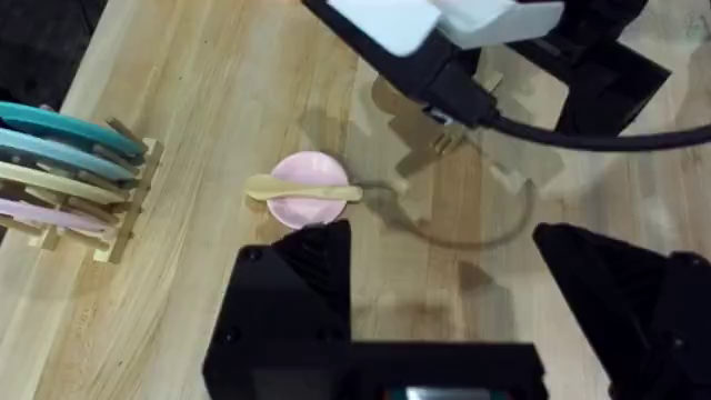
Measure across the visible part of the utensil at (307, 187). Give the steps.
Actual size ≈ 10.5 cm
Endpoints: (246, 187), (358, 187)
Size in the image = 358 − 246 = 112 px
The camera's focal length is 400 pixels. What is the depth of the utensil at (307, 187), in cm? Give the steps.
Depth = focal length × actual size ÷ size in the image = 400 × 10.5 ÷ 112 = 37.5 cm
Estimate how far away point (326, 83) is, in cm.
43.7
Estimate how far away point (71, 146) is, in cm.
31.7
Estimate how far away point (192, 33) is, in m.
0.471
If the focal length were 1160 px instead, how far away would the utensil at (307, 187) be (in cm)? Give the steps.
Depth = focal length × actual size ÷ size in the image = 1160 × 10.5 ÷ 112 = 108.8 cm
